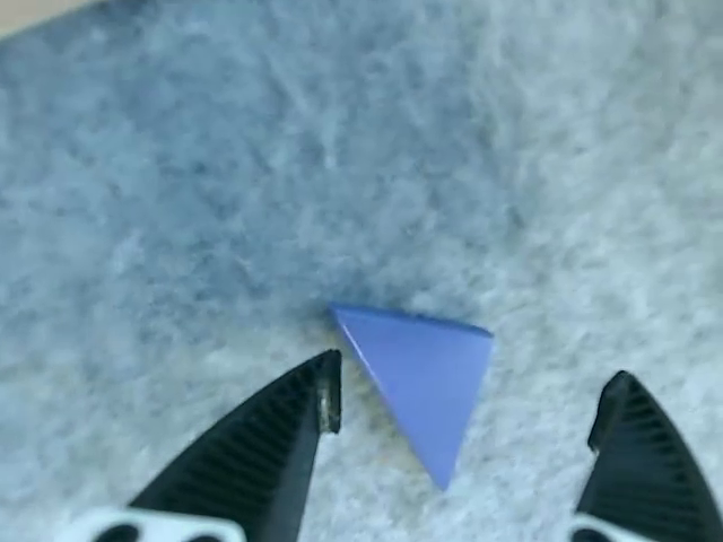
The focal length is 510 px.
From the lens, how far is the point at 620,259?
167 millimetres

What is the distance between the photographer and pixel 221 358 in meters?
0.127

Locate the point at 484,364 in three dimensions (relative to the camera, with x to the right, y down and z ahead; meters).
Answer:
(0.029, 0.025, 0.138)

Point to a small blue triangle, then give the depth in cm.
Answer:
(424, 377), 13.4 cm

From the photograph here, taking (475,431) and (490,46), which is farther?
(475,431)

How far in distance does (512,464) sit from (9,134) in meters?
0.164

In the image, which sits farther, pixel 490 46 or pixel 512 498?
pixel 512 498

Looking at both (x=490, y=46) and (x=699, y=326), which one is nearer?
(x=490, y=46)

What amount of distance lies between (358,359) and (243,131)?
6.2cm

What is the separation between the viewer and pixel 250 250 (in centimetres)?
12.3

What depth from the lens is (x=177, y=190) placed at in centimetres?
11.4

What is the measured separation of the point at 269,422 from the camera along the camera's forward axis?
9.8cm

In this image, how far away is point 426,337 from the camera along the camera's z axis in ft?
0.434

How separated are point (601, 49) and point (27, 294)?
0.523 ft

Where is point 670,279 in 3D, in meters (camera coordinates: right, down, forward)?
(0.102, 0.003, 0.177)

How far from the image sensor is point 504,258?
150mm

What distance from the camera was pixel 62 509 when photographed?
12.1 centimetres

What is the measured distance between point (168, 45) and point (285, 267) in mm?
54
